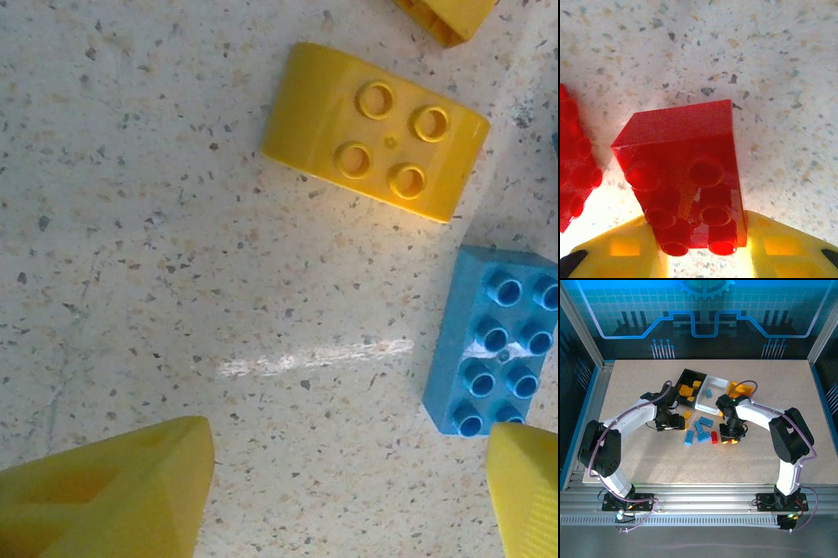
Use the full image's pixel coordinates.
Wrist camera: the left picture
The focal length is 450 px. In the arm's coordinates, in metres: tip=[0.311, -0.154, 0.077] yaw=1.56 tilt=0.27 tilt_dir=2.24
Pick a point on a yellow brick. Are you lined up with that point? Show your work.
Yellow brick: pixel (372, 128)
Going straight down, the gripper lands at: (310, 322)
Error right in the image: about 0.015 m
Error up in the image: about 0.062 m
Image right, in the arm's axes = (cos(yaw), sin(yaw)) = (cos(1.56), sin(1.56)) = (0.011, 1.000)
Image up, in the arm's axes = (-sin(yaw), cos(yaw)) = (-1.000, 0.011)
Move = error right * image right + error up * image up = 0.015 * (0.011, 1.000) + 0.062 * (-1.000, 0.011) = (-0.062, 0.016) m
Goal = tip + move = (0.311, -0.154) + (-0.062, 0.016) = (0.249, -0.138) m
Distance to move = sqrt((-0.062)^2 + 0.016^2) = 0.064 m
Lined up (within 0.02 m)? 0.064 >= 0.02, so no
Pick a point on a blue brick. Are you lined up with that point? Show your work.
Blue brick: pixel (494, 343)
Going straight down, the gripper lands at: (310, 322)
Error right in the image: about 0.056 m
Error up in the image: about -0.003 m
Image right, in the arm's axes = (cos(yaw), sin(yaw)) = (cos(1.56), sin(1.56)) = (0.011, 1.000)
Image up, in the arm's axes = (-sin(yaw), cos(yaw)) = (-1.000, 0.011)
Move = error right * image right + error up * image up = 0.056 * (0.011, 1.000) + (-0.003) * (-1.000, 0.011) = (0.004, 0.056) m
Goal = tip + move = (0.311, -0.154) + (0.004, 0.056) = (0.315, -0.098) m
Distance to move = sqrt(0.004^2 + 0.056^2) = 0.056 m
Lined up (within 0.02 m)? 0.056 >= 0.02, so no
